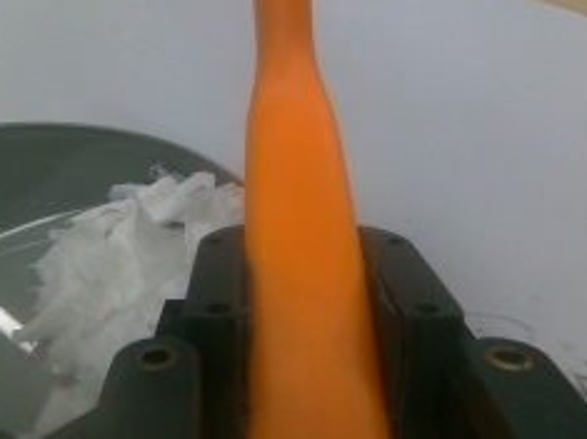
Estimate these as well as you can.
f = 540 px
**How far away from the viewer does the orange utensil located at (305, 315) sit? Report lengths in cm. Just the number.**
8.9

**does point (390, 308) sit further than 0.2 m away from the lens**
no

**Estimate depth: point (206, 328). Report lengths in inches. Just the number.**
3.0

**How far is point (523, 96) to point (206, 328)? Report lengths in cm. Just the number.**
23.1

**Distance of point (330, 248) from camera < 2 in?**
no

